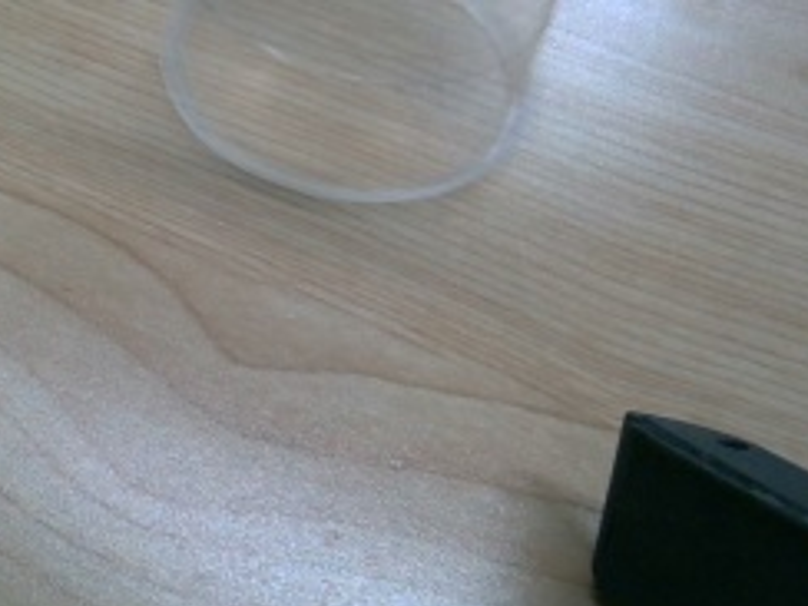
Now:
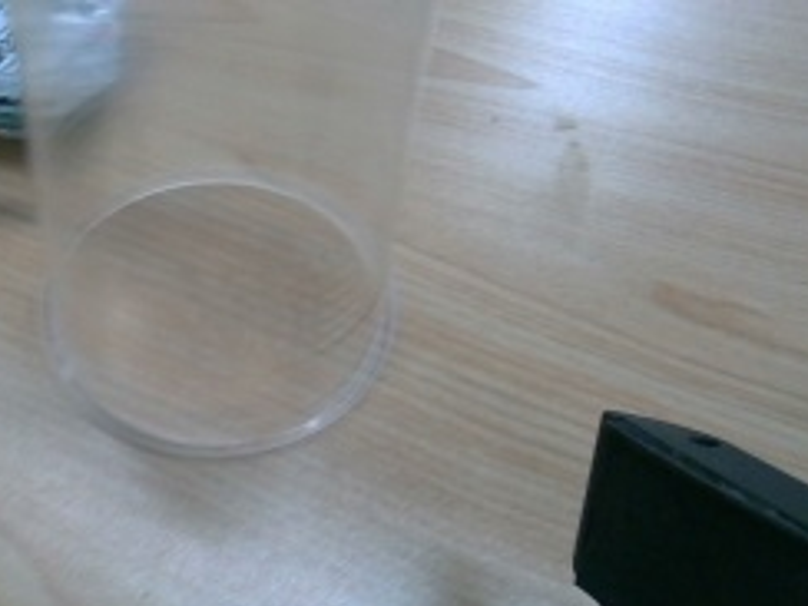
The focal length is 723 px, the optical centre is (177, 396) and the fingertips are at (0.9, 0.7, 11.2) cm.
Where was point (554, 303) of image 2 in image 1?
[697, 76]
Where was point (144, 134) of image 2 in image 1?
out of view
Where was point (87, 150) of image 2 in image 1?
out of view
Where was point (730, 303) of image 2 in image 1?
out of view
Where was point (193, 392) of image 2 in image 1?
[326, 140]
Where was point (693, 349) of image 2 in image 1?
out of view
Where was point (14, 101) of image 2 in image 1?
out of view
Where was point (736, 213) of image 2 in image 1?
out of view
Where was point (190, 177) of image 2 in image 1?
out of view
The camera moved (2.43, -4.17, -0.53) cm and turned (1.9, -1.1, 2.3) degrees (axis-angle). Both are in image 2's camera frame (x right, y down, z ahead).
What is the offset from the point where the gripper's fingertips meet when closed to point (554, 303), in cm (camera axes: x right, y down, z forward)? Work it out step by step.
In image 1: (697, 76)
Lens distortion: small
Corrected for the turn = (697, 76) rotated by (-1.9, 1.1, -2.3) degrees = (698, 79)
Shift in y = 79 - 303 = -224 px
Pixels from centre = 79 - 396 = -317 px
Depth = (focal length * move down - pixels from centre * move ahead) / shift = (723 * (-4.17) - (-317) * (-0.53)) / (-224) = (-3014.91 - 168.01) / (-224) = -3182.92 / (-224) = 14.2 cm
Right of the camera = (x - centre x) * depth / focal length = (554 - 177) * 14.2 / 723 = 7.4 cm
Down from the camera = (y - centre y) * depth / focal length = (303 - 396) * 14.2 / 723 = -1.8 cm
From the fingertips = (right, down, depth) - fingertips = (7.4, -1.8, 14.2) - (0.9, 0.7, 11.2) = (6.5, -2.5, 3.0) cm
Between the fingers? no
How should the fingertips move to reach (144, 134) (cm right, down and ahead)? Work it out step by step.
In image 1: out of view, so can't triangulate
Depth ~ 16.7 cm
Right of the camera = (x - centre x) * depth / focal length = (144 - 177) * 16.7 / 723 = -0.8 cm
Down from the camera = (y - centre y) * depth / focal length = (134 - 396) * 16.7 / 723 = -6.1 cm
From the fingertips = (right, down, depth) - fingertips = (-0.8, -6.1, 16.7) - (0.9, 0.7, 11.2) = (-1.7, -6.8, 5.5) cm
Between the fingers? no
